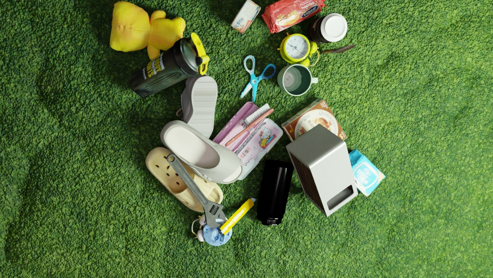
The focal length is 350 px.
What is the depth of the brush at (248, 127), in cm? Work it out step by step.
Edges: (224, 145), (273, 108)
True size parallel to the image plane: about 17.2 cm
Size in pixels = sqrt((273 - 224)^2 + (145 - 108)^2) = 61 px
Distance from the camera = focal length * true size / size in pixels = 350 * 17.2 / 61 = 98.7 cm
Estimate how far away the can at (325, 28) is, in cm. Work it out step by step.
Edges: (309, 28), (347, 28)
True size parallel to the image plane: about 10.5 cm
Size in pixels = 347 - 309 = 38 px
Distance from the camera = focal length * true size / size in pixels = 350 * 10.5 / 38 = 96.7 cm
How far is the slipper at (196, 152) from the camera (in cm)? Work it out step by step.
Edges: (161, 130), (238, 177)
True size parallel to the image plane: about 24.6 cm
Size in pixels = sqrt((238 - 161)^2 + (177 - 130)^2) = 90 px
Distance from the camera = focal length * true size / size in pixels = 350 * 24.6 / 90 = 95.7 cm
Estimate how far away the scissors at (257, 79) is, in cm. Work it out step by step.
Edges: (269, 63), (253, 102)
True size parallel to the image plane: about 12.1 cm
Size in pixels = sqrt((269 - 253)^2 + (102 - 63)^2) = 42 px
Distance from the camera = focal length * true size / size in pixels = 350 * 12.1 / 42 = 100.8 cm
